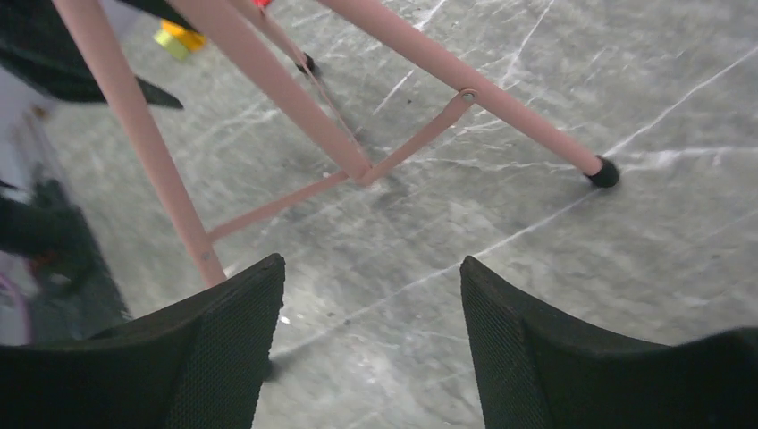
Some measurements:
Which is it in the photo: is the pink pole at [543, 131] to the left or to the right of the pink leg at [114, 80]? right
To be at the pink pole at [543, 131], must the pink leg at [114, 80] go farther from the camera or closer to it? farther
